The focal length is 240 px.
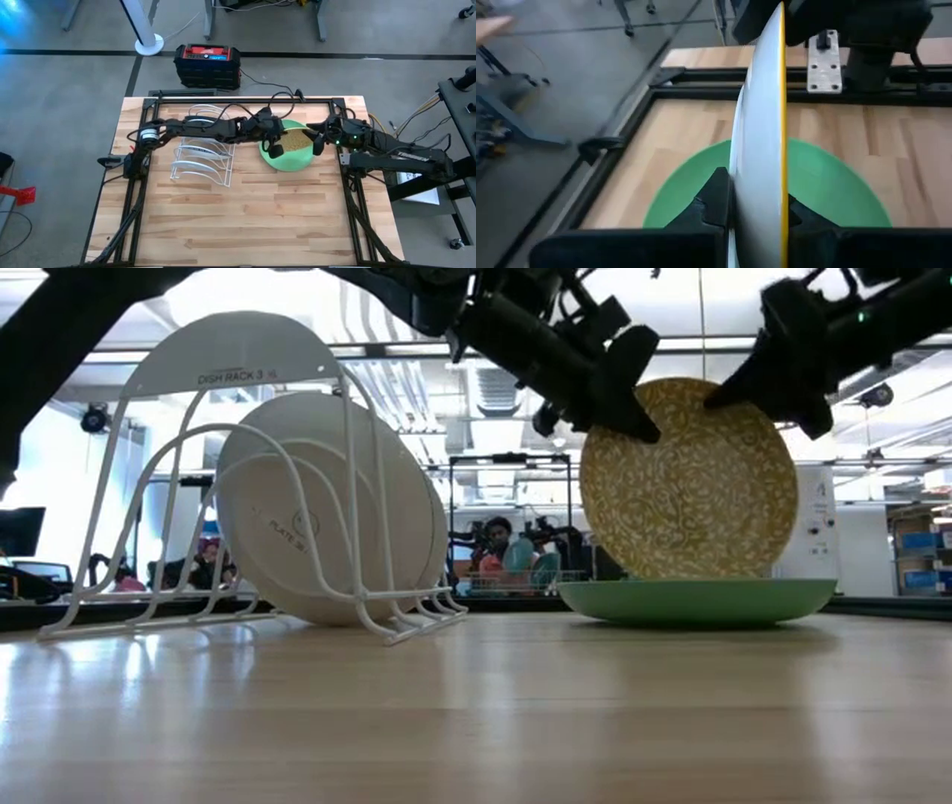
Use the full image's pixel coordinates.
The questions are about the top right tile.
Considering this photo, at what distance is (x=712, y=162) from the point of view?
0.323 metres

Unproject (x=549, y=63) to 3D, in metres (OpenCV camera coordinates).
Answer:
(-1.869, -0.817, 2.680)

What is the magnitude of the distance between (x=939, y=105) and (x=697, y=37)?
238.6cm

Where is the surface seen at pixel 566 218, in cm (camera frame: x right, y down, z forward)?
(-19.9, 10.8, 31.7)

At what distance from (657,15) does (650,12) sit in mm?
164

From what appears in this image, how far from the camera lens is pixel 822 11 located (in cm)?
11.2

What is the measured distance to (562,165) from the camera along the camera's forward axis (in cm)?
162.5

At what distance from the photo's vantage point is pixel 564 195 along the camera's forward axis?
57.58 inches

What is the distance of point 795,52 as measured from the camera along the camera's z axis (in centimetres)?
47.9

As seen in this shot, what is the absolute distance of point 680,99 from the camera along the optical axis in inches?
18.22

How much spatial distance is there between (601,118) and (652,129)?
5.514 ft

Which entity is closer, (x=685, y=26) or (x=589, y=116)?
(x=589, y=116)

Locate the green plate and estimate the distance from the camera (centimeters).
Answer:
[693, 187], 31.1 centimeters

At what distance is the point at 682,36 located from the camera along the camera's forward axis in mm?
2529

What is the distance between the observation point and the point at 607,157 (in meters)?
0.376

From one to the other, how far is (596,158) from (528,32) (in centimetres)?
425.6

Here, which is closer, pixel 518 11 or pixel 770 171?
pixel 770 171

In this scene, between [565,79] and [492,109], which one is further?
[565,79]
